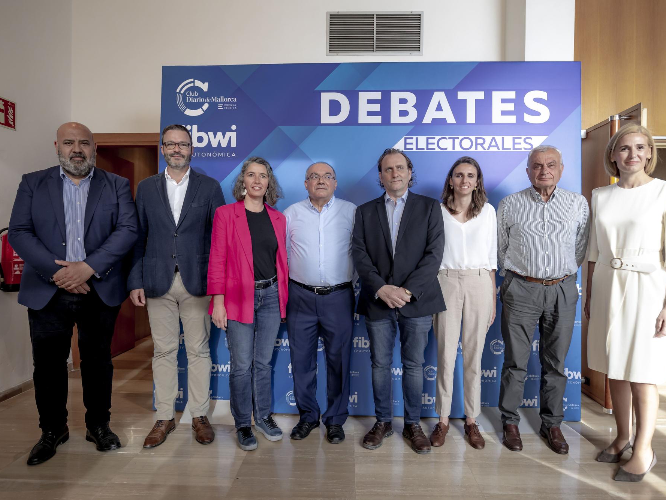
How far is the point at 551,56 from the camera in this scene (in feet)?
12.3

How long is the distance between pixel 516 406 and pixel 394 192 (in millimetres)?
1646

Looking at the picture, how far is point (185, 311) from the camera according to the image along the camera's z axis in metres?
2.84

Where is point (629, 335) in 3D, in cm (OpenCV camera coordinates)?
(171, 49, 241)

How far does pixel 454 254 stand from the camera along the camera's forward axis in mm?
2776

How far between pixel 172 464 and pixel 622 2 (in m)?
5.49

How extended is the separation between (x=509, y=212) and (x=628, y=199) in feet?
2.20

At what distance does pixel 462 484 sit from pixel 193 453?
1.64 m

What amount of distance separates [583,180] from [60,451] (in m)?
4.52

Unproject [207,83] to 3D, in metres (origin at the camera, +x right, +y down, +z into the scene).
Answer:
(-0.99, -1.32, 3.33)

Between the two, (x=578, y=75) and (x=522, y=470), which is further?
(x=578, y=75)

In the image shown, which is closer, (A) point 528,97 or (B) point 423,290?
(B) point 423,290

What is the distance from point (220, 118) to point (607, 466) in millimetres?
3548

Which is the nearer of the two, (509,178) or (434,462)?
(434,462)

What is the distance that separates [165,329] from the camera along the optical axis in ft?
9.35

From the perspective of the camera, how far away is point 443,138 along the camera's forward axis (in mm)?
3244

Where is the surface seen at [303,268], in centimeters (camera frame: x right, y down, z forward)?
(-19, 12, 281)

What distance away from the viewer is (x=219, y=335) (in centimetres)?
329

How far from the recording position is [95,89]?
4.30 metres

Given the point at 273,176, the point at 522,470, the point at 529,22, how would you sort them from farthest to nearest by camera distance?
the point at 529,22 → the point at 273,176 → the point at 522,470

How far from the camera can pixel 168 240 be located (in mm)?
2752

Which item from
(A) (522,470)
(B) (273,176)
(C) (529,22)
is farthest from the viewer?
(C) (529,22)

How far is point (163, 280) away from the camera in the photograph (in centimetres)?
275
